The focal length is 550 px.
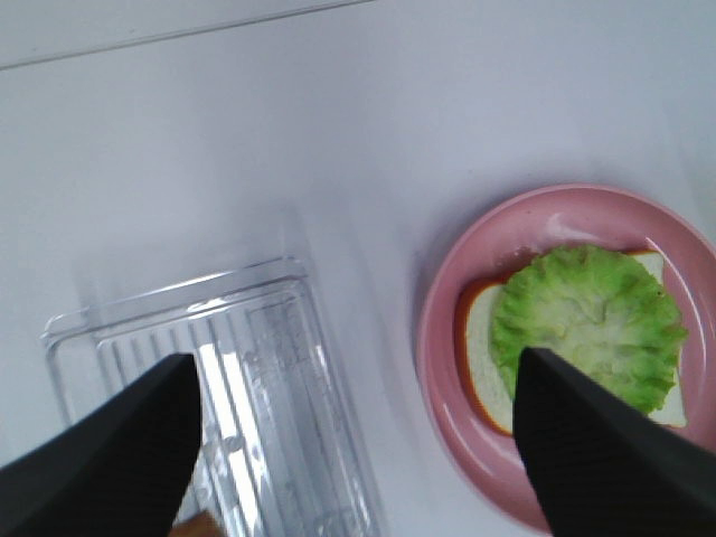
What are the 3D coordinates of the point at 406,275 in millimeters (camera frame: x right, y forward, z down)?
(32, 345, 20)

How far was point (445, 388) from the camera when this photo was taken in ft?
1.087

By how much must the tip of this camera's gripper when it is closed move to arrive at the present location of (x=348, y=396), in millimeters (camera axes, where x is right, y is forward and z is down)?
(-4, 214, 61)

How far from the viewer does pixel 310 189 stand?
13.44 inches

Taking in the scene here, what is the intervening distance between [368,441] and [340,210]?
141mm

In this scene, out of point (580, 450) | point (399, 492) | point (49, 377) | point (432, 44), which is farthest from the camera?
point (432, 44)

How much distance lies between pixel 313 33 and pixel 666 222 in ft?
0.807

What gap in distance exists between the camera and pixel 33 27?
32.5 centimetres

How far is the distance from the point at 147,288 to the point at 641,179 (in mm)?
323

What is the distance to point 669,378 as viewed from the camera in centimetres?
33.3

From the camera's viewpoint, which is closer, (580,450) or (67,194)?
(580,450)

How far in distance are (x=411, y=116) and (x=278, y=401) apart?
19.4cm

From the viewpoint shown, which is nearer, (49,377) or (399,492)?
(49,377)

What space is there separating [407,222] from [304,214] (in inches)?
2.55

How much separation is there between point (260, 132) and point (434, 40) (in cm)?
12.8

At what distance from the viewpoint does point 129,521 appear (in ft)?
0.282

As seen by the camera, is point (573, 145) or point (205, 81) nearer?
point (205, 81)

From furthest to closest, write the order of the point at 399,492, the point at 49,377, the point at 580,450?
the point at 399,492, the point at 49,377, the point at 580,450

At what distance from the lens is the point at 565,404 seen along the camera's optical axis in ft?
0.316

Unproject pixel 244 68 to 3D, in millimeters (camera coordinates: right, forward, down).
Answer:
(-69, 341, -108)

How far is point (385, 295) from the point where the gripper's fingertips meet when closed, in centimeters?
22.2

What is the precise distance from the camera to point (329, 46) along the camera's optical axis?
0.349m

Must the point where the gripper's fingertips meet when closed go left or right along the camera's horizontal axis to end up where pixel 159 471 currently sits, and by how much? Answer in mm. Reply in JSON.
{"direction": "left", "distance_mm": 34}

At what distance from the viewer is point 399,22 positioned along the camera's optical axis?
0.357m

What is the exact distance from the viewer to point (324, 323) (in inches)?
13.24

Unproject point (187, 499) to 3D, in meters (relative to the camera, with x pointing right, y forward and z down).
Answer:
(-0.096, 0.319, 0.146)

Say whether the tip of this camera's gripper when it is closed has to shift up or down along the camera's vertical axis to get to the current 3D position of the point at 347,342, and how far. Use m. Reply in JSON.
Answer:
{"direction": "down", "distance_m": 0.029}
